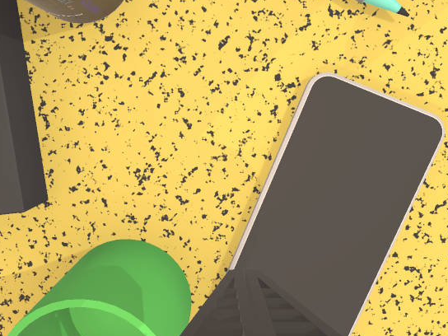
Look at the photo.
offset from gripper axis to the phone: right by 2.1 inches; up by 0.2 inches
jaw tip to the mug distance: 2.5 inches
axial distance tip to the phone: 3.7 inches
